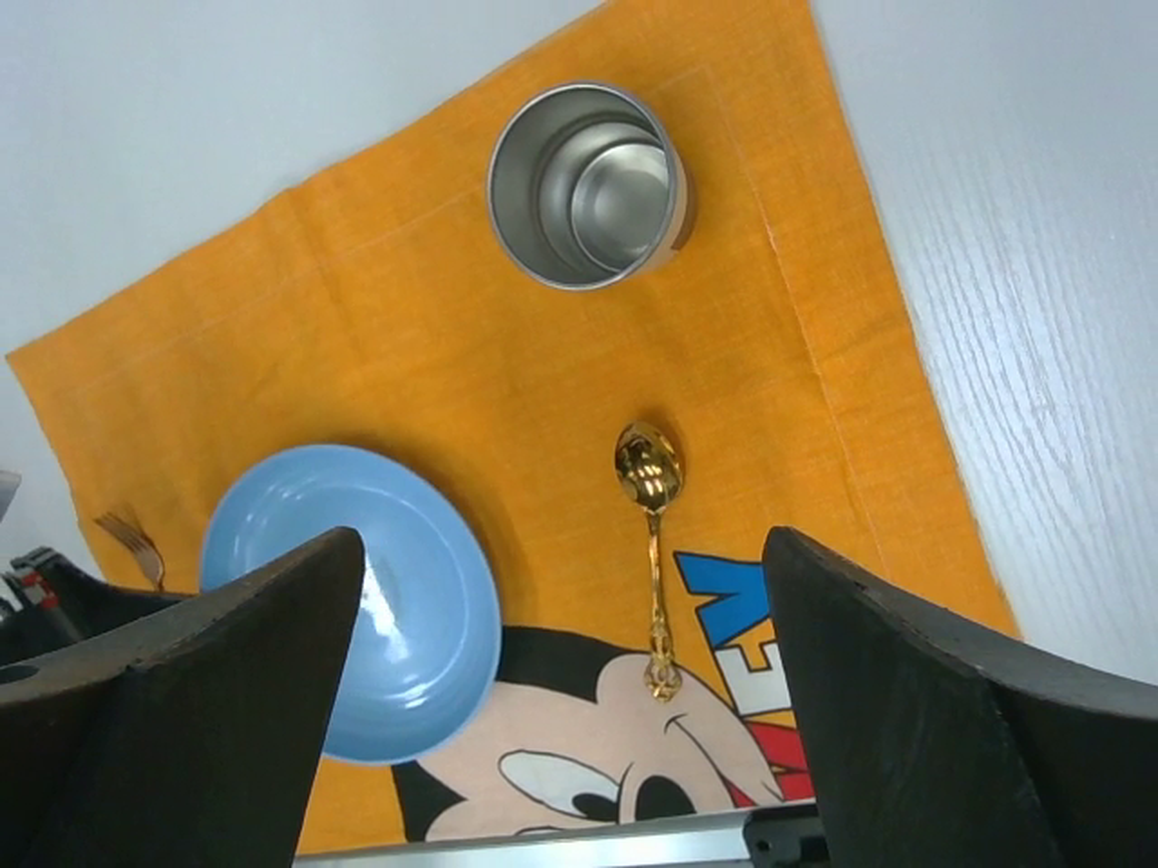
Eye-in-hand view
To grasp the metal cup at (x=588, y=190), the gripper must open about 8 cm.
Of the spoon at (x=648, y=471) and the plate at (x=427, y=632), the lower depth value goes to the spoon.
Of the cloth at (x=359, y=315) and the metal cup at (x=588, y=190), nearest the camera position is the metal cup.
